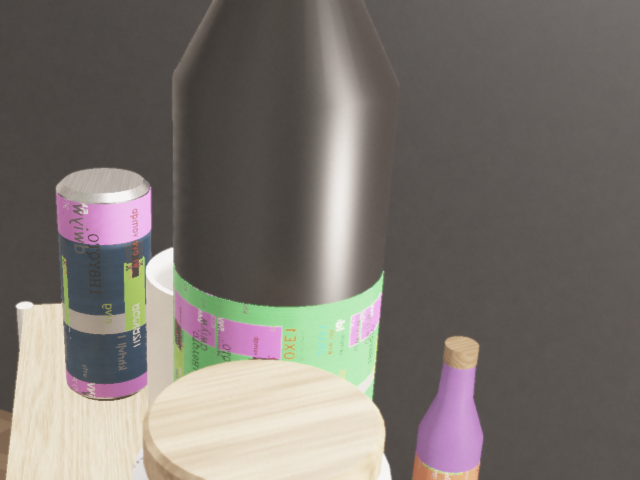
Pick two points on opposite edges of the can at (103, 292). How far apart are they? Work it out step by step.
True size ≈ 13.9 cm
Edges: (103, 168), (103, 400)
Size in pixels = 400 - 168 = 232 px
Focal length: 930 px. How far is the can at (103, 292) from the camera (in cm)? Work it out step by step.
Depth = focal length * true size / size in pixels = 930 * 13.9 / 232 = 55.7 cm
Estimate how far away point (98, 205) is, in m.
0.514
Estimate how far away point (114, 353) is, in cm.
55.1
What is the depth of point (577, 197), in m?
1.016
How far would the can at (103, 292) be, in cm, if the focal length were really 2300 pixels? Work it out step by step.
Depth = focal length * true size / size in pixels = 2300 * 13.9 / 232 = 137.8 cm
